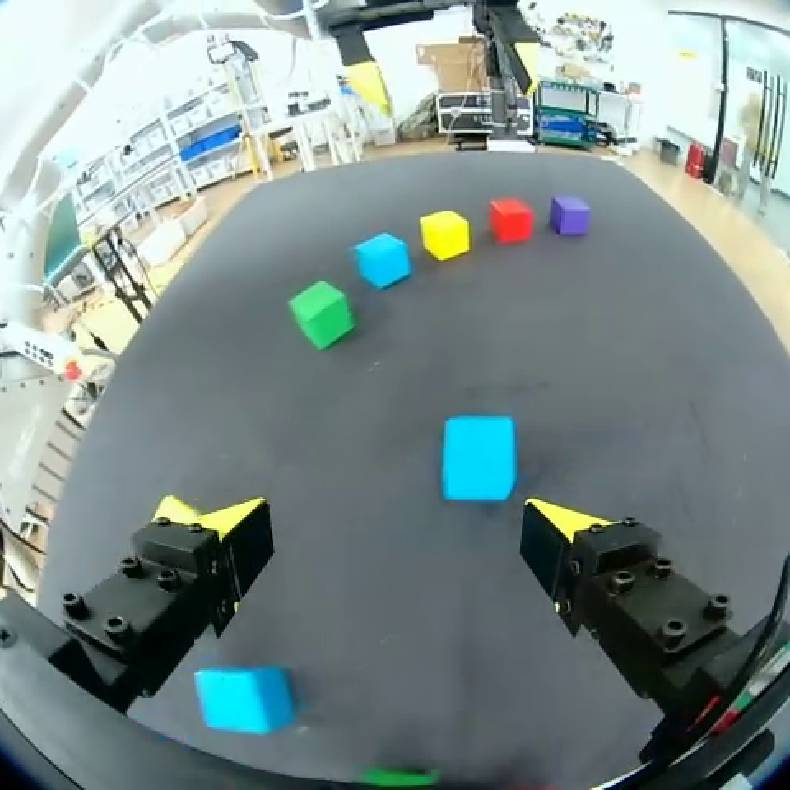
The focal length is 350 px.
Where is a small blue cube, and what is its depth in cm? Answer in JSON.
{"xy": [382, 255], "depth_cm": 25.3}
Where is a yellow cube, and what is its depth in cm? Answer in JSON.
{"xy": [443, 229], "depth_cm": 26.8}
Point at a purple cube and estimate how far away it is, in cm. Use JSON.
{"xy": [571, 214], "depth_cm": 28.0}
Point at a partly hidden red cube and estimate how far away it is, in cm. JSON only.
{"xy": [509, 214], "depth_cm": 27.6}
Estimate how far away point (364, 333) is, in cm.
24.3
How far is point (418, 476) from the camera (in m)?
0.17
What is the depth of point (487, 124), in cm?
266.2
